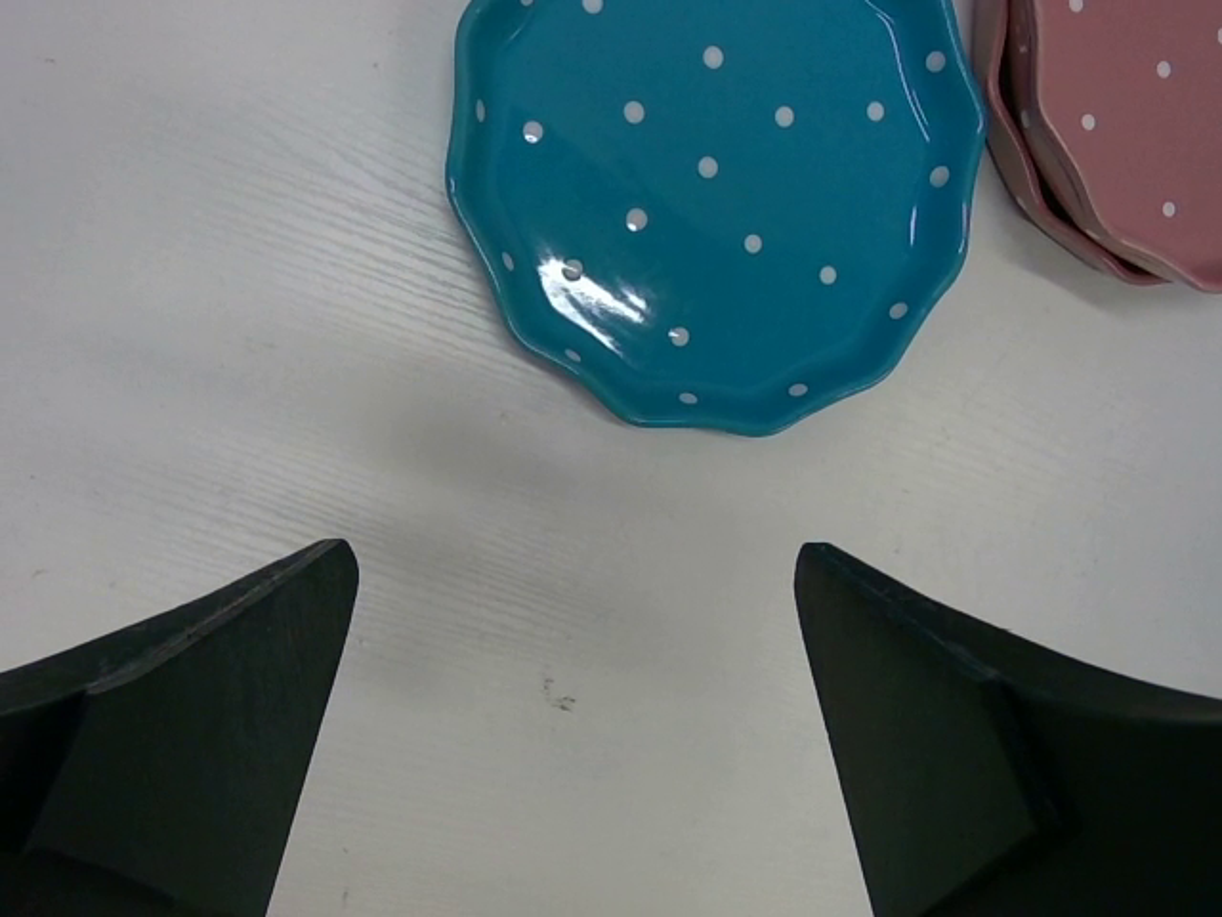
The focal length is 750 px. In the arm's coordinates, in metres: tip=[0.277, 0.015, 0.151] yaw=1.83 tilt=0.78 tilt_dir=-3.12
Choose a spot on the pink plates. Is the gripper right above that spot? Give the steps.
Pink plates: pixel (1127, 136)
Spot straight below the gripper: (506, 469)
Offset right in the picture ≈ 0.230 m
Offset up in the picture ≈ 0.127 m
Picture right, in the arm's axes = (cos(yaw), sin(yaw)) = (cos(1.83), sin(1.83)) = (-0.256, 0.967)
Picture up, in the arm's axes = (-sin(yaw), cos(yaw)) = (-0.967, -0.256)
Move = offset right × picture right + offset up × picture up = 0.230 × (-0.256, 0.967) + 0.127 × (-0.967, -0.256) = (-0.182, 0.190) m
Goal = tip + move = (0.277, 0.015) + (-0.182, 0.190) = (0.095, 0.205) m
Length of the move = √((-0.182)² + 0.190²) = 0.263 m
Lined up (within 0.02 m)? 0.263 ≥ 0.02, so no
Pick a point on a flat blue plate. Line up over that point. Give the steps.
Flat blue plate: pixel (716, 191)
Spot straight below the gripper: (506, 469)
Offset right in the picture ≈ 0.076 m
Offset up in the picture ≈ 0.102 m
Picture right, in the arm's axes = (cos(yaw), sin(yaw)) = (cos(1.83), sin(1.83)) = (-0.256, 0.967)
Picture up, in the arm's axes = (-sin(yaw), cos(yaw)) = (-0.967, -0.256)
Move = offset right × picture right + offset up × picture up = 0.076 × (-0.256, 0.967) + 0.102 × (-0.967, -0.256) = (-0.118, 0.047) m
Goal = tip + move = (0.277, 0.015) + (-0.118, 0.047) = (0.159, 0.062) m
Length of the move = √((-0.118)² + 0.047²) = 0.127 m
Already lined up (within 0.02 m)? 0.127 ≥ 0.02, so no
